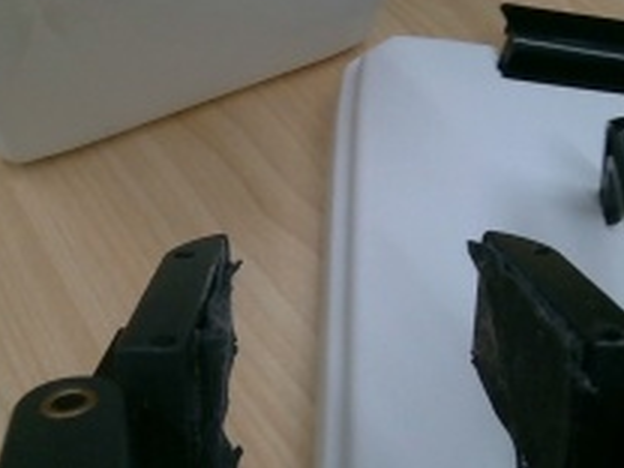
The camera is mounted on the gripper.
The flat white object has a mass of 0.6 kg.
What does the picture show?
Two black gripper fingers are above a wood-grain surface with a flat white object, some black parts at the right and a pale grey object at the upper left.
the depth at point (x=604, y=133)? Give it in millimeters. Format: JSON
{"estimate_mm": 232}
Please report the distance between the lens and the point at (x=589, y=49). Give it in millimeters. Format: JSON
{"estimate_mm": 236}
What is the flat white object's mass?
Its mass is 0.6 kg.
Quick one: depth of point (x=199, y=421)? Give it in millimeters. Format: JSON
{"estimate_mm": 76}
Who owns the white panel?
The photo can't show who owns it.
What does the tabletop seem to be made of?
Wood or wood-look laminate
